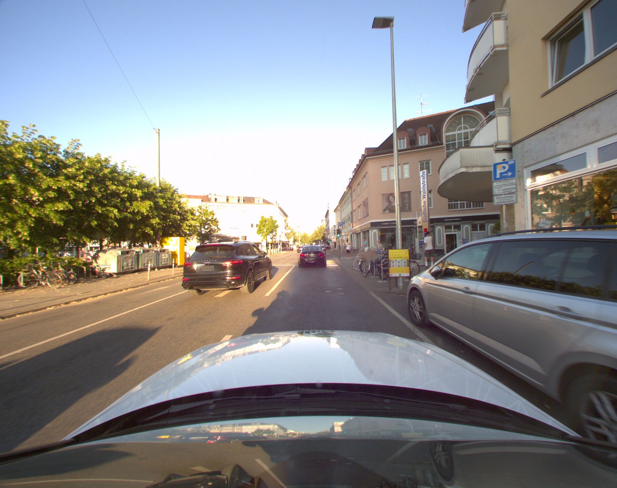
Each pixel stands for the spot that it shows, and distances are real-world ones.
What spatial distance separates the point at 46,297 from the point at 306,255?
11187 mm

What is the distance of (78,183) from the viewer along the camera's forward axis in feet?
38.6

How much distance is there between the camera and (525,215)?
6967mm

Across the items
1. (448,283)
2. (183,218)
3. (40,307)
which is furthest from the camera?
(183,218)

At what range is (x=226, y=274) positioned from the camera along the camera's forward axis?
258 inches

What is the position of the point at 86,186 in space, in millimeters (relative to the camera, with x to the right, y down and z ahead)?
(-11165, -2708, 11369)

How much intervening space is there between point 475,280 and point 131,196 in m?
19.5

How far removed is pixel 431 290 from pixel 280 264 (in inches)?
593

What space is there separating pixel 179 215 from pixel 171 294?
14.9 m

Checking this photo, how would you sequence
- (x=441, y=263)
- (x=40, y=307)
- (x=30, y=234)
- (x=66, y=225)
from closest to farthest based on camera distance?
(x=441, y=263)
(x=40, y=307)
(x=30, y=234)
(x=66, y=225)

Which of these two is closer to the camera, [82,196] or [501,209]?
[501,209]

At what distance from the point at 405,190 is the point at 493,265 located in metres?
24.3

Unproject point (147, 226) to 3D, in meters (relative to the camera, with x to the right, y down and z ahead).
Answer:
(-11.66, -1.12, 16.26)

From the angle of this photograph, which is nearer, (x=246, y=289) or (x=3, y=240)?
(x=246, y=289)

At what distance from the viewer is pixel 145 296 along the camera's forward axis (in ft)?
26.1

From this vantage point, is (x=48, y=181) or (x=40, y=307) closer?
(x=40, y=307)

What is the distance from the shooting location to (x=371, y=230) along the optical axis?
85.4 ft

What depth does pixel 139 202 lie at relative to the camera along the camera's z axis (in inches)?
595

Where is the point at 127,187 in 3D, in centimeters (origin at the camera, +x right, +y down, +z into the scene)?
(-1190, -347, 1482)

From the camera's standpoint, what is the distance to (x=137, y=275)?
14.0 m

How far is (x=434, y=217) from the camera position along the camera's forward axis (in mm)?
23717

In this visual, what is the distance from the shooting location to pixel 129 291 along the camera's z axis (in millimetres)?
9294

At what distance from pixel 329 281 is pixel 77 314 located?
7.53 meters
